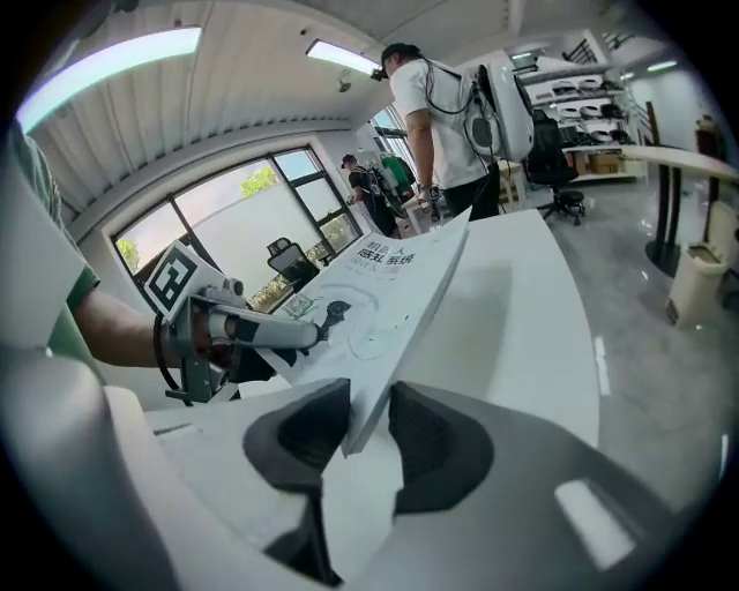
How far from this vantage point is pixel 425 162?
63.3cm

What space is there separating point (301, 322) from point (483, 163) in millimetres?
966

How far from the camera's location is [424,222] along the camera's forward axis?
3.348m

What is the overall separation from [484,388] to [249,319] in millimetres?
210

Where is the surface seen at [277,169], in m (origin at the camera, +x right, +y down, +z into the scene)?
(-1.545, -2.045, 2.276)

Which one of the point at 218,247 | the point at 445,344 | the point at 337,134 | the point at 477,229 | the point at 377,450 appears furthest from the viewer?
the point at 337,134

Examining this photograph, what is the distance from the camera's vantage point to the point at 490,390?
0.384 feet

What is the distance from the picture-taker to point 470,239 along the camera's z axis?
323 mm

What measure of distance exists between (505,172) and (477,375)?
1.421 metres

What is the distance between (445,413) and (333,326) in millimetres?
128

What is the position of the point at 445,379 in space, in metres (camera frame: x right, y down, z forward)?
(0.069, 0.081, 0.148)

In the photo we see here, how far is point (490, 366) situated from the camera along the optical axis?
133mm

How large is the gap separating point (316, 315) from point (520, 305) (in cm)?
22.5

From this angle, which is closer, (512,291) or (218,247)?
(512,291)

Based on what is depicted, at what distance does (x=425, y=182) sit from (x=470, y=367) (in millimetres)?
805

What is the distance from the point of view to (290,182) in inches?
96.82

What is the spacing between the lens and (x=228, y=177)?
178.8cm

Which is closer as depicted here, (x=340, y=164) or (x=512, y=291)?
(x=512, y=291)

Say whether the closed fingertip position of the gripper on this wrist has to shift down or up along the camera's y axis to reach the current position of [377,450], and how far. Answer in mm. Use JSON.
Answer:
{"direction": "down", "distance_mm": 85}

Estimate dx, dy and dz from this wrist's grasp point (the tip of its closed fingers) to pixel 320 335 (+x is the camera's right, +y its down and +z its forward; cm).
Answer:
(-4.5, -1.1, 6.1)

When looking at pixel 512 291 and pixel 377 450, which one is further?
pixel 512 291

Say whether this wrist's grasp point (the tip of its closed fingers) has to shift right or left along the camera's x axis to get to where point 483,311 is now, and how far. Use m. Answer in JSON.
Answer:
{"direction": "right", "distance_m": 0.137}

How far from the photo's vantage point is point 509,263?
0.214 meters

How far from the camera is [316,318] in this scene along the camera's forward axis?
17.9 centimetres

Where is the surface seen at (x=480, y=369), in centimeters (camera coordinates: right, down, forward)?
(9.9, 6.9, 13.6)

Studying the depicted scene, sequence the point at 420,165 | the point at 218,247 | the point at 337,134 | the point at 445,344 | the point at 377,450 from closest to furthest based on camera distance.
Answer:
the point at 377,450 → the point at 445,344 → the point at 420,165 → the point at 218,247 → the point at 337,134

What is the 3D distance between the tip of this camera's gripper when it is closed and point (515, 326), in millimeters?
159
